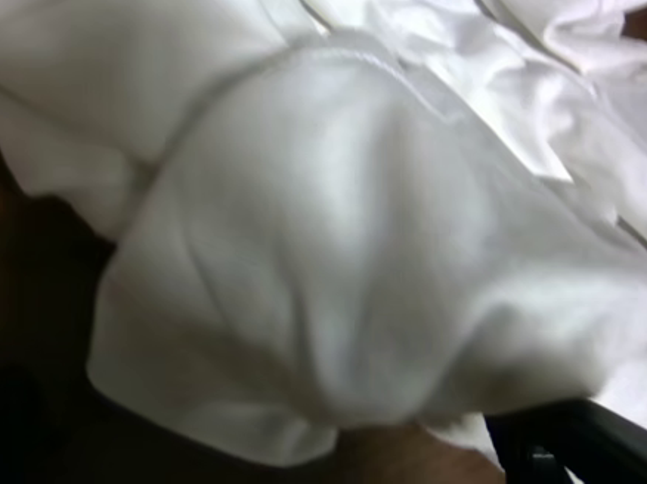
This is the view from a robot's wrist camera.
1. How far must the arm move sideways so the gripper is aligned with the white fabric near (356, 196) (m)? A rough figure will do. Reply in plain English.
Lining my fingers up with the white fabric near (356, 196) takes a sideways move of 0.02 meters right.
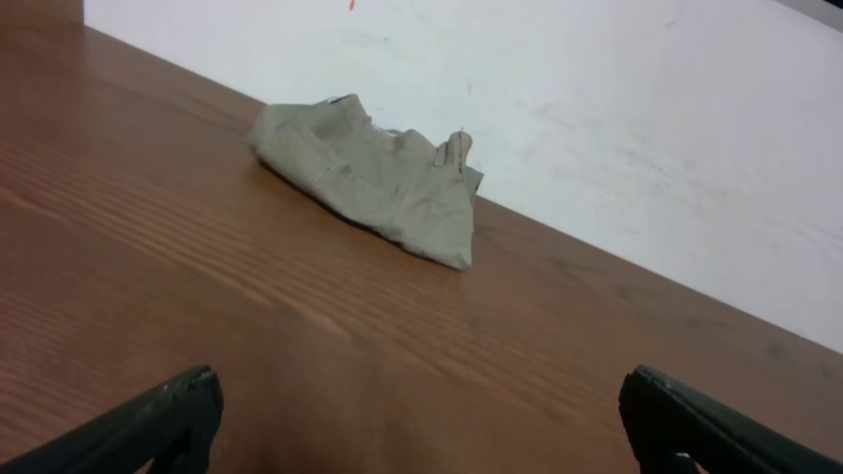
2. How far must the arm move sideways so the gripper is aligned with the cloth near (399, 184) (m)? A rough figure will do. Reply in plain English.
Lining my fingers up with the cloth near (399, 184) takes a sideways move of 0.03 meters left.
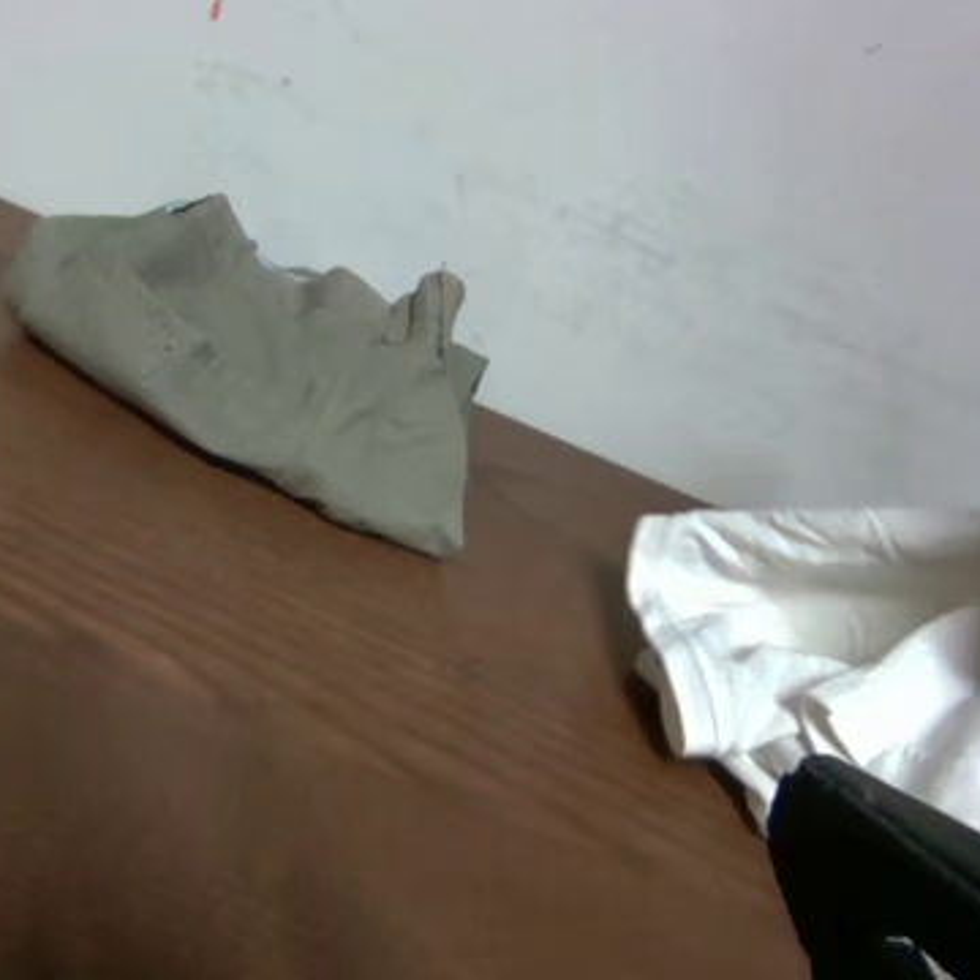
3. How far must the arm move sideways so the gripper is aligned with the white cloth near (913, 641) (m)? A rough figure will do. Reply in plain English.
Lining my fingers up with the white cloth near (913, 641) takes a sideways move of 0.24 meters right.
